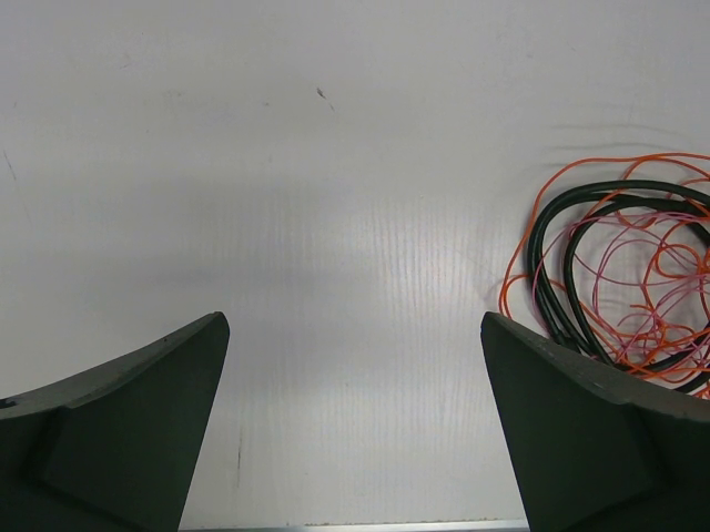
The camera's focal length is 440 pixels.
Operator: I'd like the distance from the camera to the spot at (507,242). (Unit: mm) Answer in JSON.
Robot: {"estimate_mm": 275}
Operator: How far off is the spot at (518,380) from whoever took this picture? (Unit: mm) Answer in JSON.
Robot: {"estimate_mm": 117}
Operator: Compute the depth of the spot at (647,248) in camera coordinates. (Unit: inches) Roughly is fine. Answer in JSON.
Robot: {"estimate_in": 11}
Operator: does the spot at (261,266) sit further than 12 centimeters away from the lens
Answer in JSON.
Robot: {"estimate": true}
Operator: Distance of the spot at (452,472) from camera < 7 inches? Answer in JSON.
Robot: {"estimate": false}
